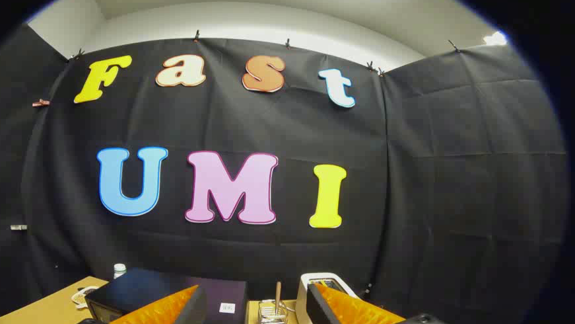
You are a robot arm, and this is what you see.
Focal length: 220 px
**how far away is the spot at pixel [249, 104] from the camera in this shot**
93.0 centimetres, roughly.

